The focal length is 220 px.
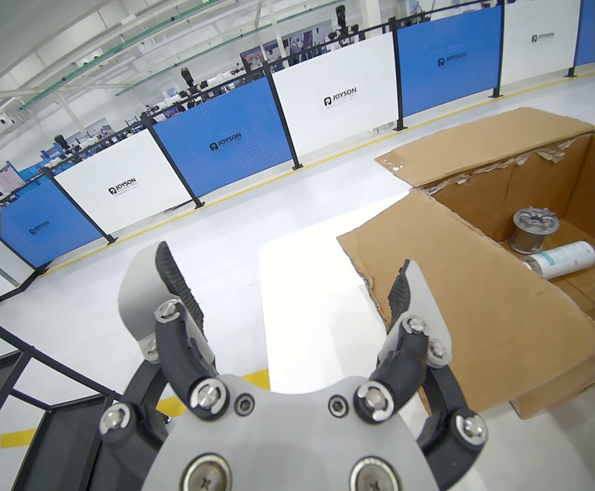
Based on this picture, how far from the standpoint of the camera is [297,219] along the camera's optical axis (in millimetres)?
1920

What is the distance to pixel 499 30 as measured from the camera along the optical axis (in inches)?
85.04

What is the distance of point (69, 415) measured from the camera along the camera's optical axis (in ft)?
2.431

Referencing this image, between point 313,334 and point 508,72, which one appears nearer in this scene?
point 313,334

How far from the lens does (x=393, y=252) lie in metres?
0.242

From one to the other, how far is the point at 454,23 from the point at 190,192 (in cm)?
351.5

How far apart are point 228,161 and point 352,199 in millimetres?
1616

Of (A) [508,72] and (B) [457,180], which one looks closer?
(B) [457,180]

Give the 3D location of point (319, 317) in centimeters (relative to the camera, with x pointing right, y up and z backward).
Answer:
(5.1, -11.2, -36.8)

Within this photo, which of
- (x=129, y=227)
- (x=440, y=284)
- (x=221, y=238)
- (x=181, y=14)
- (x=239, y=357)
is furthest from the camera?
(x=181, y=14)

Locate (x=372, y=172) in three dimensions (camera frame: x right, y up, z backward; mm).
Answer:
(816, 747, -2135)

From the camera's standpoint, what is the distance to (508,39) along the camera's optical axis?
2235 millimetres

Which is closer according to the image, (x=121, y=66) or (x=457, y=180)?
(x=457, y=180)

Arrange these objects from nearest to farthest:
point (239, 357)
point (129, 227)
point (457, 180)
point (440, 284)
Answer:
1. point (440, 284)
2. point (457, 180)
3. point (239, 357)
4. point (129, 227)

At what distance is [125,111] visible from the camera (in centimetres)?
606.1

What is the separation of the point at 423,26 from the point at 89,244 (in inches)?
189.72

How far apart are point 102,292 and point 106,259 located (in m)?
0.708

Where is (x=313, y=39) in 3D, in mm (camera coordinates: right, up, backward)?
(670, 5704, -5737)

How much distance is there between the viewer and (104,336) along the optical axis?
155.1 centimetres

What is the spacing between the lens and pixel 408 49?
2.222 meters

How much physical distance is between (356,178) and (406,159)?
1.965 meters

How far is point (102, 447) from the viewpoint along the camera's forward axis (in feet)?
2.117

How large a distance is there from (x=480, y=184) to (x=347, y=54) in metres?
2.751
